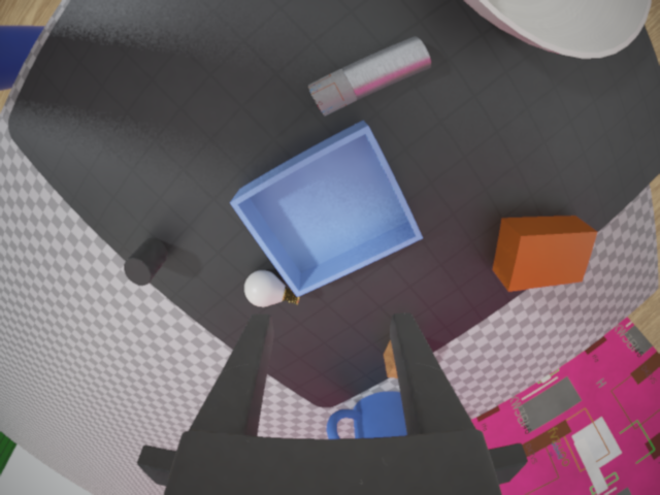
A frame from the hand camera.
At what distance from the camera does the battery located at [370, 74] appear? (Unit: centimetres)

Roughly 16.8 centimeters.

If I'm looking through this camera, how far away is the cylinder located at [145, 262]? (Unit: centimetres)

Roughly 21.2 centimeters.

Who's farther from the camera here, the point at [471, 294] or the block located at [542, 252]?

The point at [471, 294].

distance camera the point at [653, 39]
(Unit: centimetres)

Roughly 64.7 centimeters.

